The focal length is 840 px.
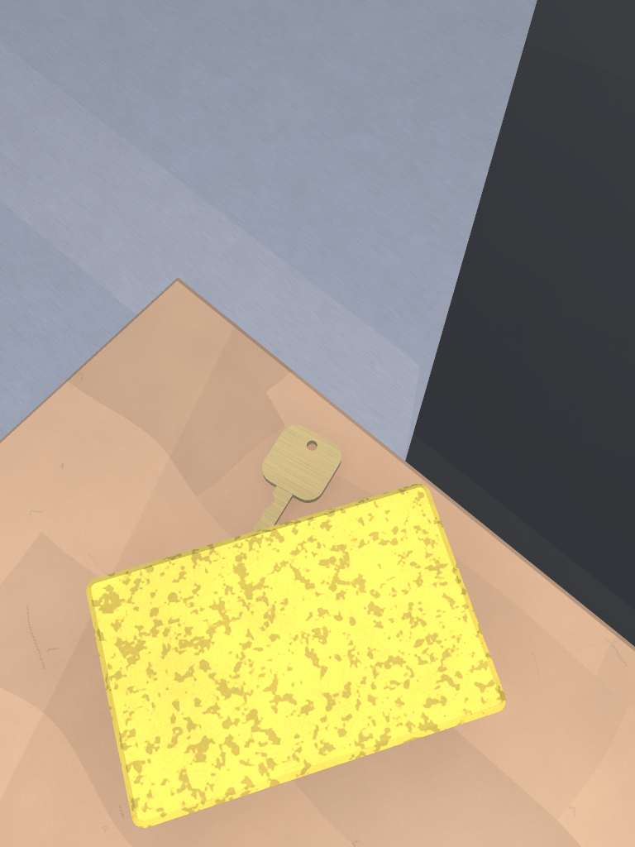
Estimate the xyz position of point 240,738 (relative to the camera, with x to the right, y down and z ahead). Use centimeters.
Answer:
(-2.3, 9.2, 24.6)

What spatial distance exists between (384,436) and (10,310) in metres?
0.644

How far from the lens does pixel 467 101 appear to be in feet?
5.013

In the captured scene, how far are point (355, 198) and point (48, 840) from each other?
1.301 metres

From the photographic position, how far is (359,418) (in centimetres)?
129.9

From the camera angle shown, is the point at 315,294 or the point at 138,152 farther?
the point at 138,152

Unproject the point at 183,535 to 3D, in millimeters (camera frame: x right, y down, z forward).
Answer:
(-49, 41, 305)

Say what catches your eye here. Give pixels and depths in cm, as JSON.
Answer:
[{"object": "key", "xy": [298, 471], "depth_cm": 31.0}]

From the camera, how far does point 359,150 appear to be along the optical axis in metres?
1.488

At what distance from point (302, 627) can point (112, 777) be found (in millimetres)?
84

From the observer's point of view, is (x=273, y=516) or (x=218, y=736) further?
(x=273, y=516)

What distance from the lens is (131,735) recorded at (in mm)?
246

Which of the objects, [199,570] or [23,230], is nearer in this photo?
[199,570]

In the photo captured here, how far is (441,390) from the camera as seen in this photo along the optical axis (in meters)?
0.976

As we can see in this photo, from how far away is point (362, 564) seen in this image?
265 millimetres

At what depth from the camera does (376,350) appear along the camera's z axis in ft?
4.406

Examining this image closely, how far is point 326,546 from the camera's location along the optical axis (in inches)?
10.50

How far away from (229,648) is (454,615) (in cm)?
7.0
